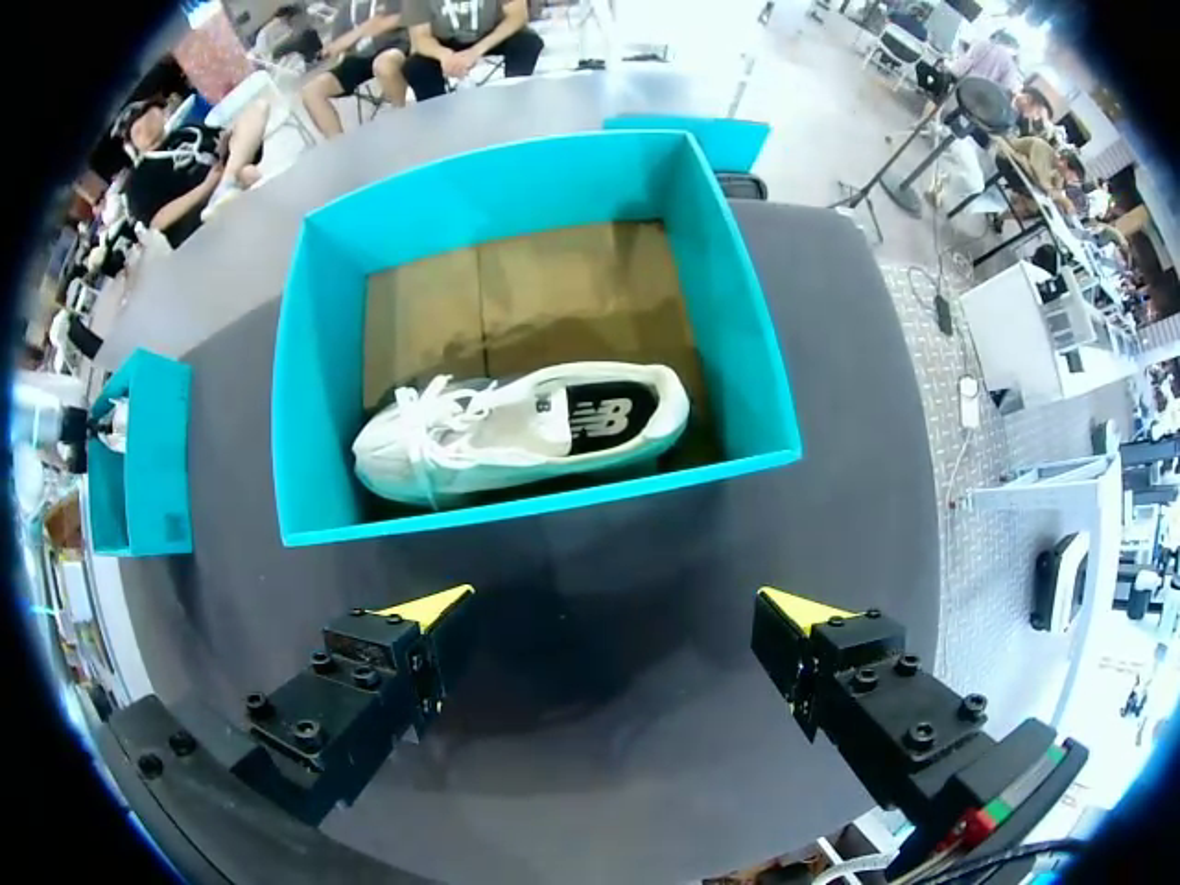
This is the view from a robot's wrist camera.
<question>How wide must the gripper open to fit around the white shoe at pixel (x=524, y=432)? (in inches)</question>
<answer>Measured across, the white shoe at pixel (x=524, y=432) comes to 3.0 in.</answer>
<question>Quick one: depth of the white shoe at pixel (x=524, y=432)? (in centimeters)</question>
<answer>Looking through the camera, the white shoe at pixel (x=524, y=432) is about 26.2 cm away.</answer>
